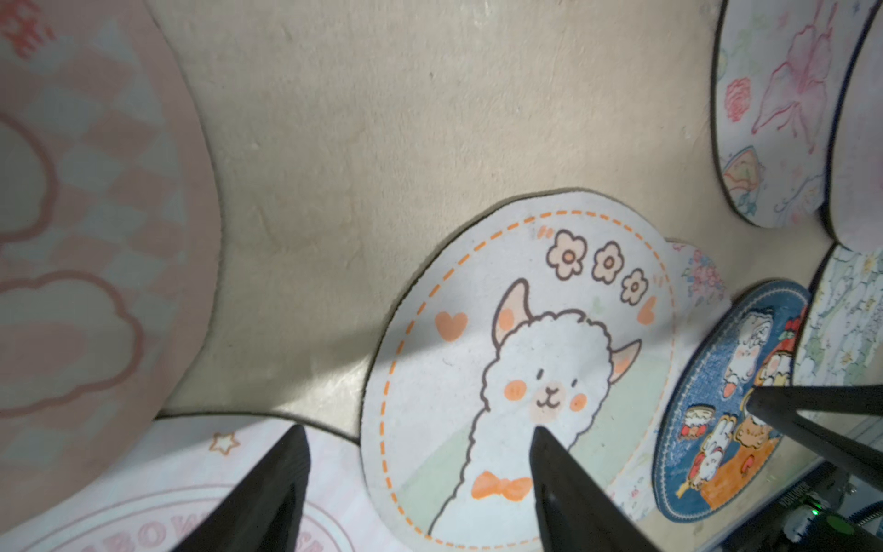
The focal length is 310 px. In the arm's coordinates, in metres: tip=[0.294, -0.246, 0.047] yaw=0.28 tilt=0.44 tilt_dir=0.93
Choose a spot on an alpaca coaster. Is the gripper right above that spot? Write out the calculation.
Alpaca coaster: at (531, 334)
Going straight down, the gripper lands at: (405, 390)
Error right in the picture: about 0.059 m
Error up in the picture: about 0.013 m
Picture right, in the arm's axes = (cos(yaw), sin(yaw)) = (cos(0.28), sin(0.28)) = (0.961, 0.276)
Picture up, in the arm's axes = (-sin(yaw), cos(yaw)) = (-0.276, 0.961)
Move = error right * picture right + error up * picture up = 0.059 * (0.961, 0.276) + 0.013 * (-0.276, 0.961) = (0.053, 0.029) m
New position = tip + move = (0.294, -0.246) + (0.053, 0.029) = (0.347, -0.217) m
Length of the move = sqrt(0.053^2 + 0.029^2) = 0.060 m
Lined up (within 0.02 m)? 0.060 >= 0.02, so no
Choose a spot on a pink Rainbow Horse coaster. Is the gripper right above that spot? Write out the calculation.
Pink Rainbow Horse coaster: at (111, 217)
Going straight down, the gripper lands at: (405, 390)
Error right in the picture: about -0.078 m
Error up in the picture: about 0.065 m
Picture right, in the arm's axes = (cos(yaw), sin(yaw)) = (cos(0.28), sin(0.28)) = (0.961, 0.276)
Picture up, in the arm's axes = (-sin(yaw), cos(yaw)) = (-0.276, 0.961)
Move = error right * picture right + error up * picture up = -0.078 * (0.961, 0.276) + 0.065 * (-0.276, 0.961) = (-0.093, 0.041) m
New position = tip + move = (0.294, -0.246) + (-0.093, 0.041) = (0.201, -0.205) m
Length of the move = sqrt((-0.093)^2 + 0.041^2) = 0.102 m
Lined up (within 0.02 m)? 0.102 >= 0.02, so no
